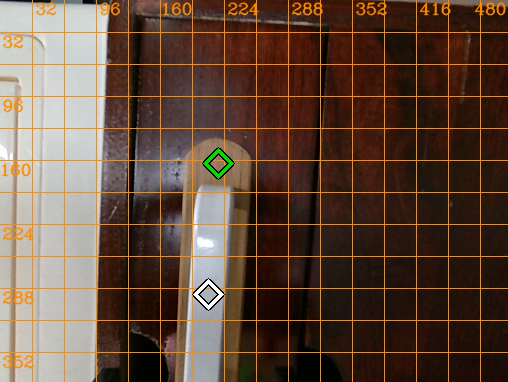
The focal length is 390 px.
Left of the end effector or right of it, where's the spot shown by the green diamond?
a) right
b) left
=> a
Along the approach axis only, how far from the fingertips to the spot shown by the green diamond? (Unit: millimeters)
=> 15 millimetres
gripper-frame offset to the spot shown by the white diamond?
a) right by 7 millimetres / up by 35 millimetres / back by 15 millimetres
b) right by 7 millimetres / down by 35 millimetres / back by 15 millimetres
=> a
